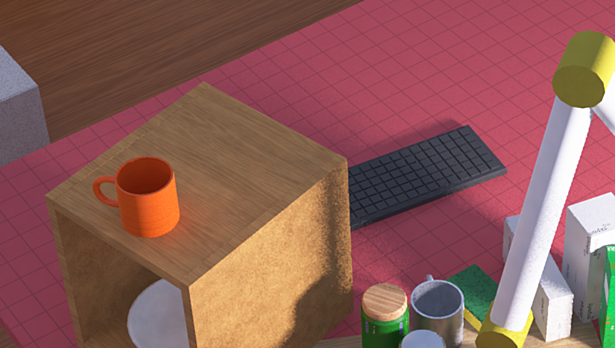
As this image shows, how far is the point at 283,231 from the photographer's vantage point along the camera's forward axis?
2189mm

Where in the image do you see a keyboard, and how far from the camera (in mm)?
(419, 175), 2640 mm

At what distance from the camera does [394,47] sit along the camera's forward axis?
9.598 feet

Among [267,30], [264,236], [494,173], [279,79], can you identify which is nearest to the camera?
[264,236]

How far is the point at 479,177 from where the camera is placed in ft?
8.644

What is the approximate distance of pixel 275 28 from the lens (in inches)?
158.93

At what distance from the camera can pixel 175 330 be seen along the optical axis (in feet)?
7.898

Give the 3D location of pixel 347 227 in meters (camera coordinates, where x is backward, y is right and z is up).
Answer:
(-2.320, 0.057, -0.077)

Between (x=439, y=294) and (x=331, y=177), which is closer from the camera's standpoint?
(x=331, y=177)

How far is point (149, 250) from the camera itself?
2121mm

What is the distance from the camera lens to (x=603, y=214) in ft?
7.591

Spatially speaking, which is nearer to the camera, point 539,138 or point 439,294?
point 439,294

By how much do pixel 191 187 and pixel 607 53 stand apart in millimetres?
628

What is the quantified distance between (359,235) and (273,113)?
13.55 inches

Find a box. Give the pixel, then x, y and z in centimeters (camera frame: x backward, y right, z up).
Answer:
(587, 251), at (-230.8, 40.5, -11.3)

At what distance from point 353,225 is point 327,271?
24.7 cm

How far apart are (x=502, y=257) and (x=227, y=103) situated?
512 mm

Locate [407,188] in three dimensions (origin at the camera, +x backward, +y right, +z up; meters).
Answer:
(-2.620, 0.164, -0.023)

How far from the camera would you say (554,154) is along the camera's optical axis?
6.492 ft
